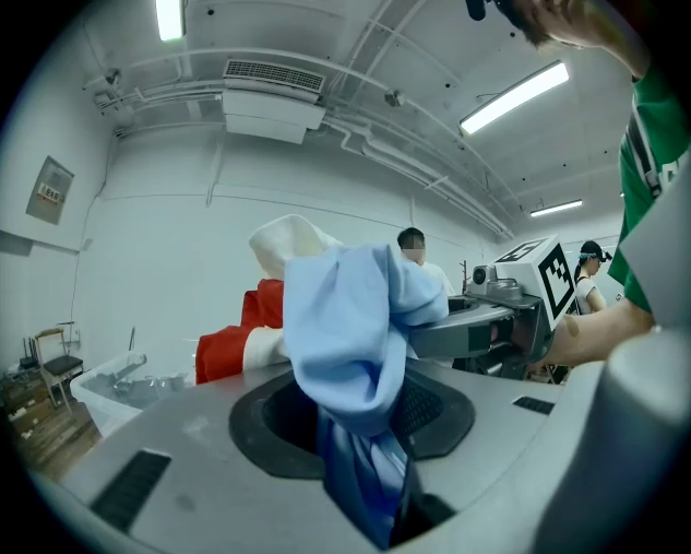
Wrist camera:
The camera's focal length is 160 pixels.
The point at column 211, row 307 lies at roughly 130 centimetres from the camera.
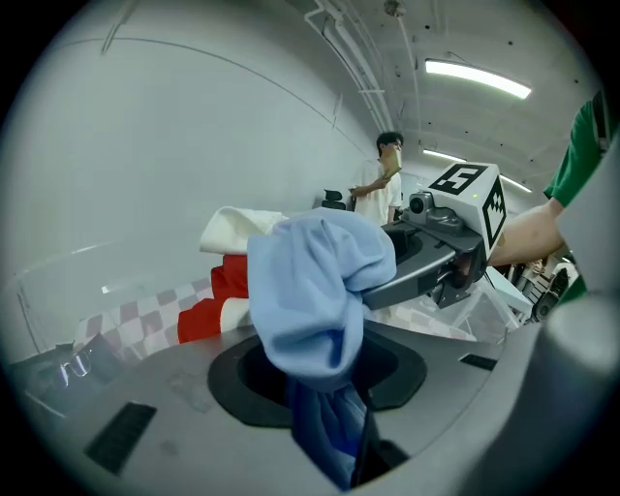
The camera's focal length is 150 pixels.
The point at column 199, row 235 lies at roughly 105 centimetres from the camera.
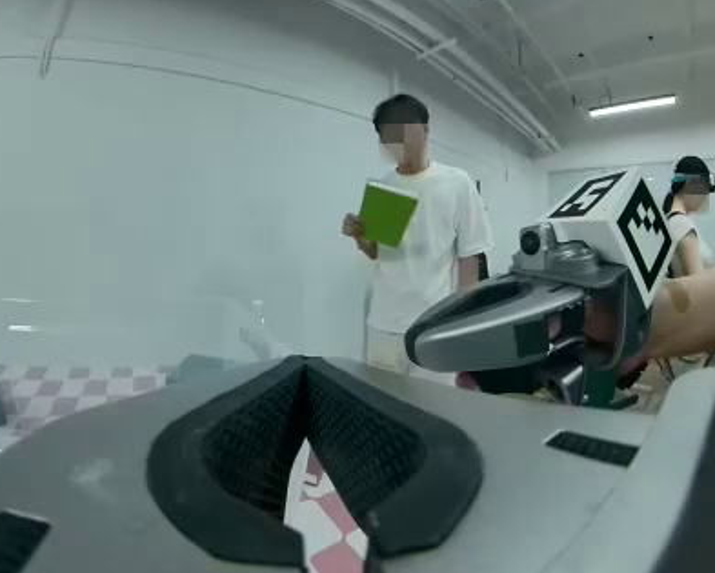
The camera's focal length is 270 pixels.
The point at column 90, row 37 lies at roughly 66 centimetres from the camera.
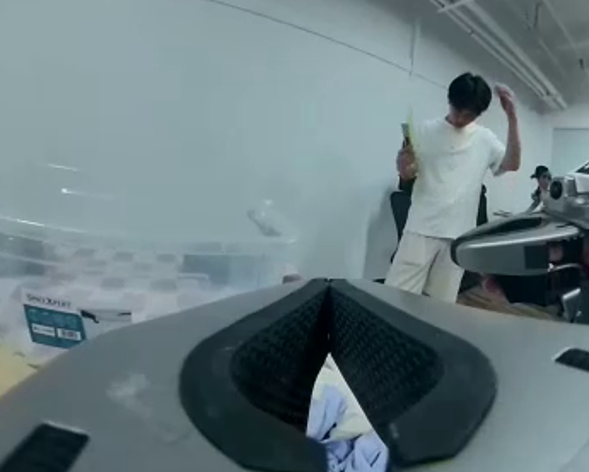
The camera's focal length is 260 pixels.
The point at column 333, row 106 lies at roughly 181 centimetres from the camera.
